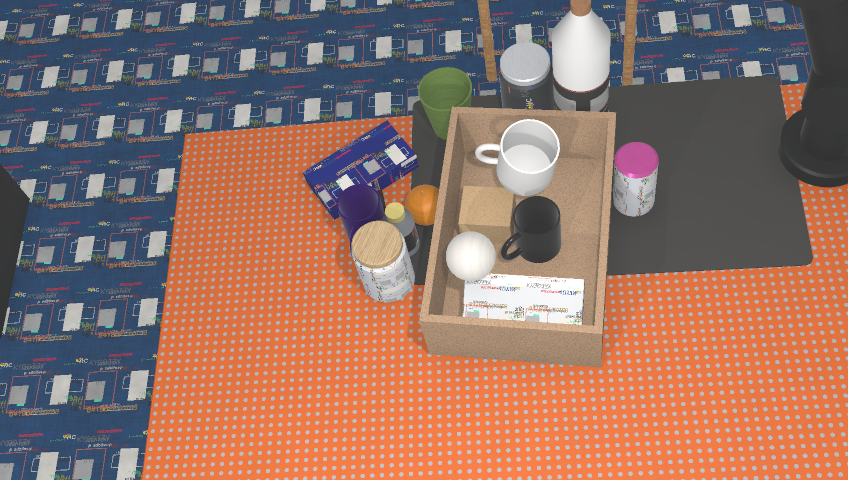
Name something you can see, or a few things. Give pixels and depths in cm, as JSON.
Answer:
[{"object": "jar", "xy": [526, 77], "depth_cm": 171.8}]

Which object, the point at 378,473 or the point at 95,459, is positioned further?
the point at 95,459

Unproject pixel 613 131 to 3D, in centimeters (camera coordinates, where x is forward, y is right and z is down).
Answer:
(167.5, 29.3, -16.8)

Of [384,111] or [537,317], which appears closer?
[537,317]

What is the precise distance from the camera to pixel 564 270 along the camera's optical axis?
1.699m

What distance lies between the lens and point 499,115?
1722 millimetres

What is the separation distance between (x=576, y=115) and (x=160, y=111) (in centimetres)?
180.9

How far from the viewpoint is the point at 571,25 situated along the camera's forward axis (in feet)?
5.210

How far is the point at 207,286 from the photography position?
177.3cm

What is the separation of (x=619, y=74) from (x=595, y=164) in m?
1.323

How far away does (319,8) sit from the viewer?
3305 mm

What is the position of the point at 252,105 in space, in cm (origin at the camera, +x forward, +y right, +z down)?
(315.2, -49.9, -39.1)

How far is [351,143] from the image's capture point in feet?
5.997

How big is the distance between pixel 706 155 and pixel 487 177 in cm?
35.9

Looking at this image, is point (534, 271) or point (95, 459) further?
point (95, 459)

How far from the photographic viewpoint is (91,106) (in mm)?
3229

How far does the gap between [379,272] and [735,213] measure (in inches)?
22.58

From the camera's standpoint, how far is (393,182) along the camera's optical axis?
1.823 meters
